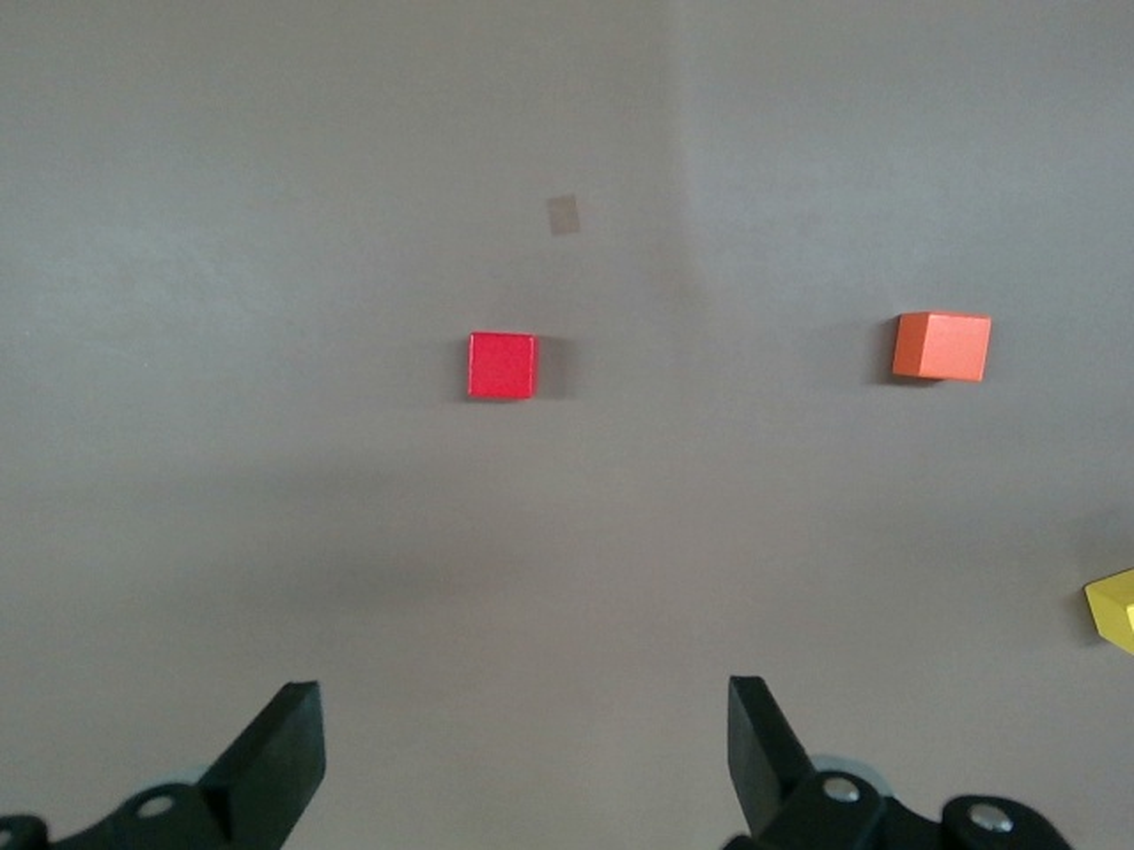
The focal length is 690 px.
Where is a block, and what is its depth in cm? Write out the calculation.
Location: (943, 346)
Endpoints: (939, 377), (944, 312)
Span in pixels = sqrt((944 - 939)^2 + (377 - 312)^2) = 65 px
True span ≈ 4.9 cm
Distance = focal length * true span / span in pixels = 690 * 4.9 / 65 = 52.0 cm
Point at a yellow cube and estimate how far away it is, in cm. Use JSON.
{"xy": [1108, 594], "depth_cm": 56.1}
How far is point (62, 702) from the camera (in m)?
0.616
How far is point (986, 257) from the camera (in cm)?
54.7
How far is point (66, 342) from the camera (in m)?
0.570
